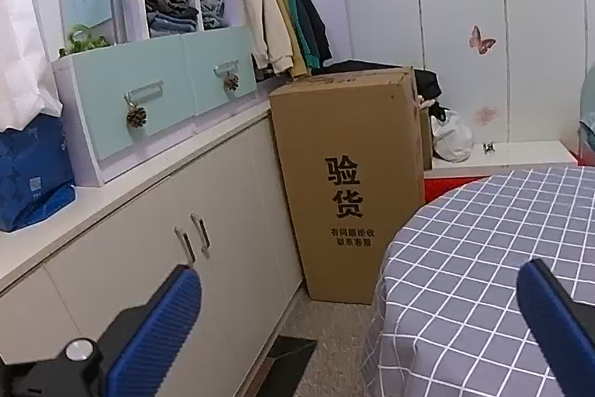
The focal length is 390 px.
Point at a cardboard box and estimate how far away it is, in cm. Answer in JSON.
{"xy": [348, 131], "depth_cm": 121.1}
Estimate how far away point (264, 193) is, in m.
1.234
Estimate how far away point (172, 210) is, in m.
0.811
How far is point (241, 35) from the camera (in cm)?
125.0
